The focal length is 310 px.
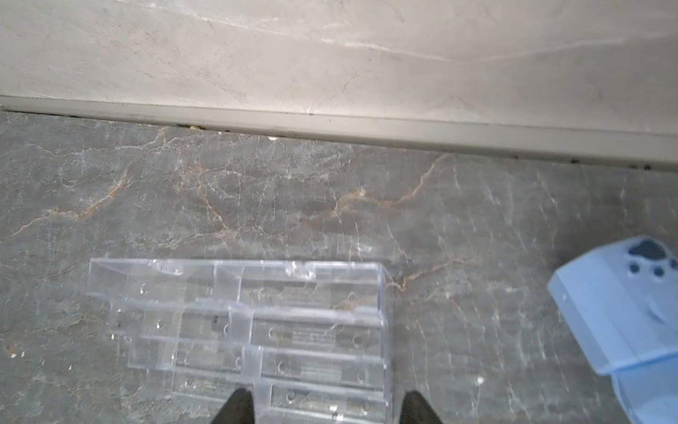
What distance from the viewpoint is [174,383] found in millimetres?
275

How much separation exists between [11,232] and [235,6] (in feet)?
1.322

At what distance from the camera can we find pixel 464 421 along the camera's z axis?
218mm

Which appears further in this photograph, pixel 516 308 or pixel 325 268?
pixel 325 268

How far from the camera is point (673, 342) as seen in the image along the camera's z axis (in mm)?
150

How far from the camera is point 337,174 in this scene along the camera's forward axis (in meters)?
0.291

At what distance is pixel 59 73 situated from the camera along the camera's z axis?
37.4cm

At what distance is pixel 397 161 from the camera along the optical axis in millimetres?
280

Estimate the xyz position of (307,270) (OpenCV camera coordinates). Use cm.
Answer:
(-2.9, 4.9, 27.0)

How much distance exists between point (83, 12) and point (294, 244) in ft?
0.843

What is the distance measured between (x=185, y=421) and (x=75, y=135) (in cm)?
35.5

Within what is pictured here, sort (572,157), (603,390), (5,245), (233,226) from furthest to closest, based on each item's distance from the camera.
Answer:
1. (5,245)
2. (233,226)
3. (572,157)
4. (603,390)

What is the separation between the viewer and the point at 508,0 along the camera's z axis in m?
0.181

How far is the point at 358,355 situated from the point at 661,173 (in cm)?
25.1

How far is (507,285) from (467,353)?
0.183 feet

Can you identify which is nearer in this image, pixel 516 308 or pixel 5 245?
pixel 516 308

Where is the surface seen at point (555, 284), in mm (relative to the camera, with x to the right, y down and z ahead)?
(137, 44, 201)

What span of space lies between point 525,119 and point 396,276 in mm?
161

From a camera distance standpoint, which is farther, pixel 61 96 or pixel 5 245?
pixel 61 96

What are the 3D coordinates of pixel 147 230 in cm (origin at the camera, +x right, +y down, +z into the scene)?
(-20.6, 1.9, 32.6)

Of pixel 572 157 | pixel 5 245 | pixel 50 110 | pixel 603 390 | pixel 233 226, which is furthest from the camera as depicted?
pixel 50 110

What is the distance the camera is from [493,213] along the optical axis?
9.85 inches

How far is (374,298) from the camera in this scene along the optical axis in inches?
10.00
